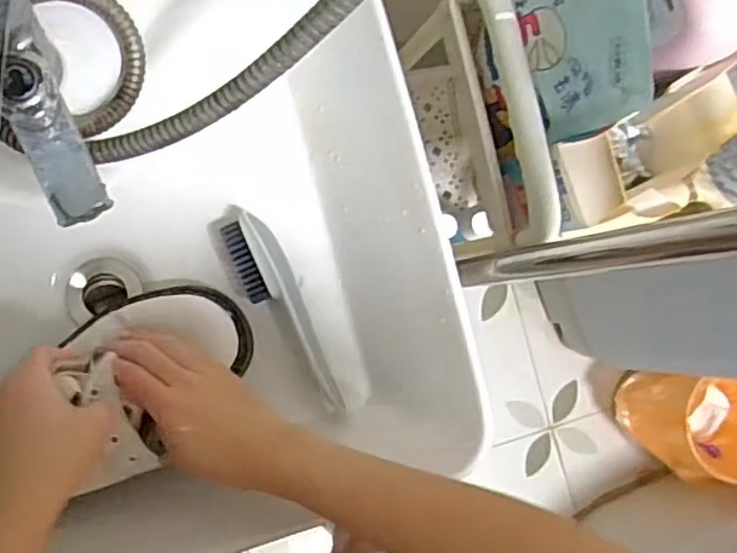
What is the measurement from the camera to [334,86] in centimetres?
52.4

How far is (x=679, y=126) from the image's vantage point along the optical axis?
480 millimetres

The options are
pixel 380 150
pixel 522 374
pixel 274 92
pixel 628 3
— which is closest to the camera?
pixel 628 3

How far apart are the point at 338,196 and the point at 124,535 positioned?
285 mm

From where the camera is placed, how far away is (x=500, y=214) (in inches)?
19.06

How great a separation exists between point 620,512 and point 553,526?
1.13 m

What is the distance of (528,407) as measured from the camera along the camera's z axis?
4.398 feet

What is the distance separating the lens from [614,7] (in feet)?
1.25

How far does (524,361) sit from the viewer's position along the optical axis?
1332 millimetres

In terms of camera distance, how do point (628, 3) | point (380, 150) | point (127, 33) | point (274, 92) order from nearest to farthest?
point (628, 3)
point (127, 33)
point (380, 150)
point (274, 92)

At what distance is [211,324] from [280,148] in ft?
0.50

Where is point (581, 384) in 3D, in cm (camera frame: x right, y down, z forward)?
(38.2, 19.9, 135.6)

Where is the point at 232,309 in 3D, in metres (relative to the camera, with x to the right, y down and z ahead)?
(-0.102, 0.025, 0.523)

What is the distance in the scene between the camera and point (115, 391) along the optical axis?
1.465 ft

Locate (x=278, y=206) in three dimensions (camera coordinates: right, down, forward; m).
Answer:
(-0.072, -0.055, 0.562)

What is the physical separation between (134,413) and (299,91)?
0.27 meters

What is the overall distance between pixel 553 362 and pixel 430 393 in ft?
2.83

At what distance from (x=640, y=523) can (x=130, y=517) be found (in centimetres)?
110.3

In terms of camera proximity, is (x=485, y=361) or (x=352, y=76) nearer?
(x=352, y=76)

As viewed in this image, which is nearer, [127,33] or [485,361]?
[127,33]

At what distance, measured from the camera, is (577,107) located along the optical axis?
42.3cm

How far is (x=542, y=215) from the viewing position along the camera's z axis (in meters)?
0.45

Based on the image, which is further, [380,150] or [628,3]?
[380,150]
